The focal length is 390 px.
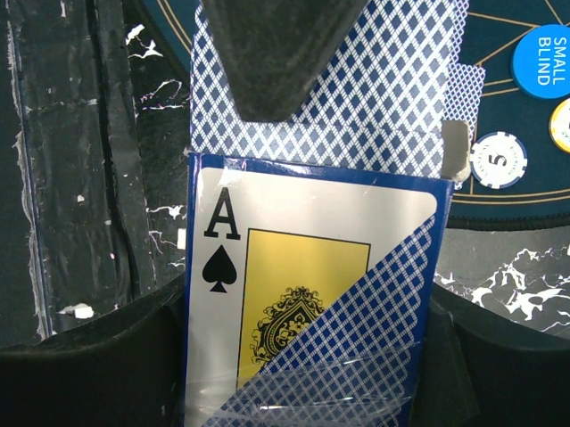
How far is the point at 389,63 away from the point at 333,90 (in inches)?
0.57

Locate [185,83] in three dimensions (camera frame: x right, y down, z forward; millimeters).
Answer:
(-75, -99, 299)

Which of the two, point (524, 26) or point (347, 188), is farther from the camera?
point (524, 26)

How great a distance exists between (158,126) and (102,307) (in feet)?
0.500

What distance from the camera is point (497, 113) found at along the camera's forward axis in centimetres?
26.3

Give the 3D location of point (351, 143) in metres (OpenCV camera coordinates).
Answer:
(0.016, -0.017, 0.093)

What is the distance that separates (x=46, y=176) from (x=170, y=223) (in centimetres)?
11.1

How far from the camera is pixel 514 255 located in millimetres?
268

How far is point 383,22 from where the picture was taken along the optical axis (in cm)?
9.0

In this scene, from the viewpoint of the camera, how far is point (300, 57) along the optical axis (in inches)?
2.82

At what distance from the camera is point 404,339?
0.094m

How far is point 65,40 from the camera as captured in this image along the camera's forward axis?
317 mm

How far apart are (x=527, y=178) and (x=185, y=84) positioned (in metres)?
0.259

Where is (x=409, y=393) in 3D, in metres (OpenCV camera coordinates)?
(0.032, 0.046, 0.095)

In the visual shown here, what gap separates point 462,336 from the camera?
0.074 m

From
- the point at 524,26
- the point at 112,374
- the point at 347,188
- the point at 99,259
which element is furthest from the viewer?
the point at 99,259

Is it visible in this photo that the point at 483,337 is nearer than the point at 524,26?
Yes

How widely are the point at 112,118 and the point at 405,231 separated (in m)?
0.288

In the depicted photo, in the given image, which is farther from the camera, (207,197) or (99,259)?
(99,259)

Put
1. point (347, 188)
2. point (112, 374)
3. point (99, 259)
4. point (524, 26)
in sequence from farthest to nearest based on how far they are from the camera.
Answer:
point (99, 259) → point (524, 26) → point (347, 188) → point (112, 374)

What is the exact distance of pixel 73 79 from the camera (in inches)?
12.48

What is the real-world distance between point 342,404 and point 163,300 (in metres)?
0.053

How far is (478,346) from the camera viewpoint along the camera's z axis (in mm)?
66
